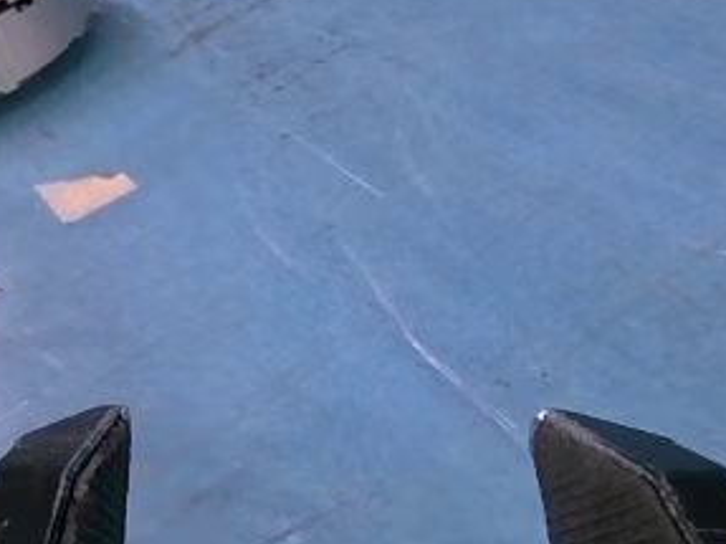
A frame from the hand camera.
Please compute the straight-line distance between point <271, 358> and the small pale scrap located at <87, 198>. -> ~3.8 inches
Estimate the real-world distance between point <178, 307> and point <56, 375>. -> Somewhere around 1.3 inches.
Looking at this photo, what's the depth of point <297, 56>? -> It's 12.6 inches away.
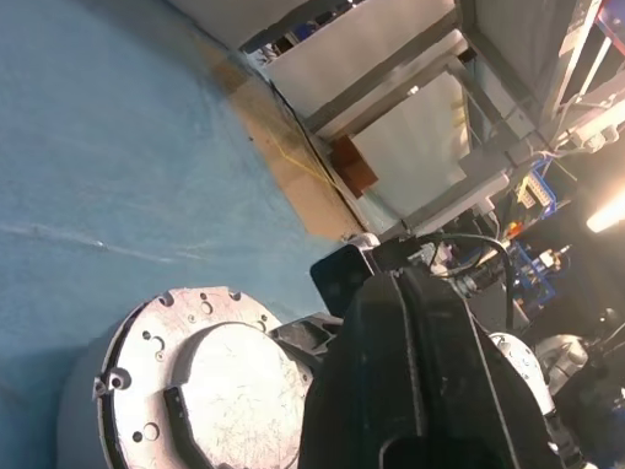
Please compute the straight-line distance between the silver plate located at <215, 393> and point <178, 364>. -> ~0.7 inches
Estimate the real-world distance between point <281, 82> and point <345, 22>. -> Somewhere around 7.7 inches.
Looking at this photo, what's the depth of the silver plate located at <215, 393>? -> It's 6.7 inches away.
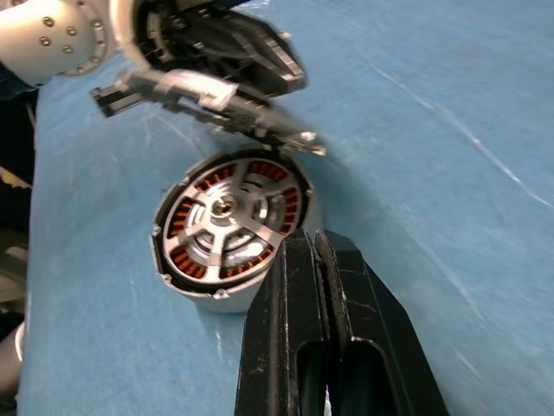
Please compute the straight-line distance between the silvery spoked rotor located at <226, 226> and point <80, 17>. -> ~6.0 inches
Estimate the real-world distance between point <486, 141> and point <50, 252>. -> Somewhere around 11.7 inches.
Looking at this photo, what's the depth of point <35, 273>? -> It's 9.7 inches away.
